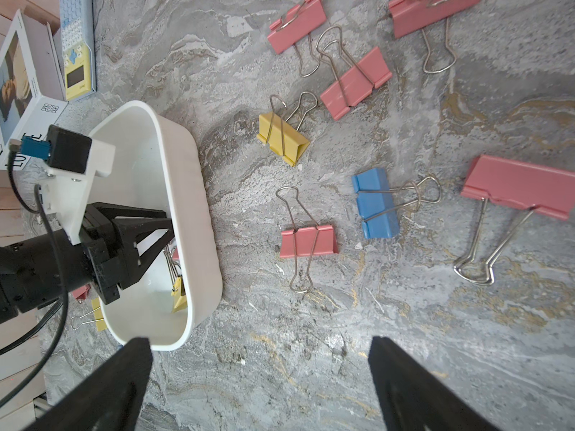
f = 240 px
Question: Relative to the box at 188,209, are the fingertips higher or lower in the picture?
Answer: lower

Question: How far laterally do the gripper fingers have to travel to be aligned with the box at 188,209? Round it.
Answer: 8 centimeters left

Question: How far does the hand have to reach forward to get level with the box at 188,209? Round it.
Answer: 16 centimeters

